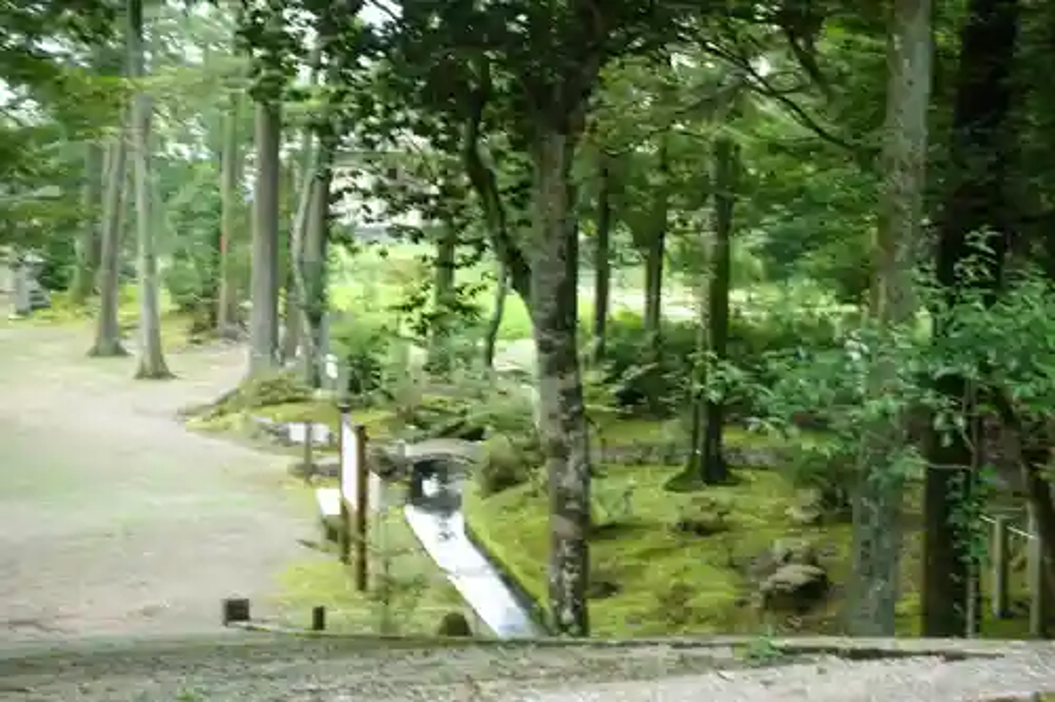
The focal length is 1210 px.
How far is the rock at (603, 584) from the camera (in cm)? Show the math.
Edge pixels: (588, 586), (621, 586)
True span ≈ 32.6 cm
Span in the image = 621 − 588 = 33 px
Distance = focal length × true span / span in the image = 1210 × 32.6 / 33 = 1195.3 cm
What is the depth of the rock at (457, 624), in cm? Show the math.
Edge pixels: (437, 632), (472, 632)
True span ≈ 27.7 cm
Span in the image = 472 − 437 = 35 px
Distance = focal length × true span / span in the image = 1210 × 27.7 / 35 = 957.6 cm
